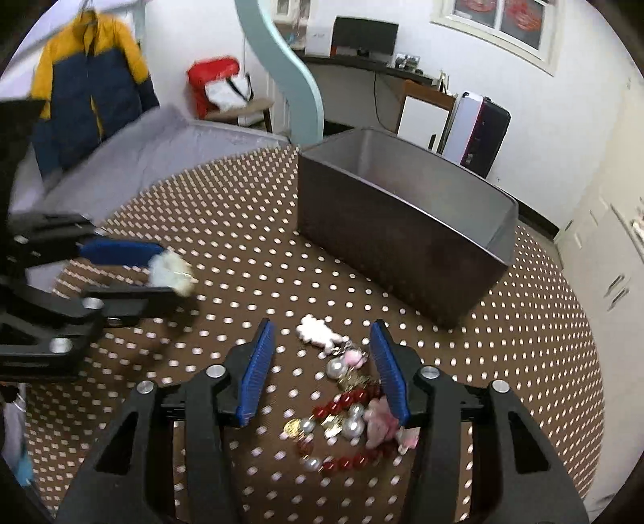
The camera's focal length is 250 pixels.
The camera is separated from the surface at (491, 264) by 0.100 m.
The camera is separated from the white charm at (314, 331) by 0.132 m.
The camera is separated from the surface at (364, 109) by 1.817 m.
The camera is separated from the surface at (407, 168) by 0.192 m.
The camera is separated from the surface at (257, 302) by 0.148 m.
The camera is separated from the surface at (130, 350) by 0.113 m.
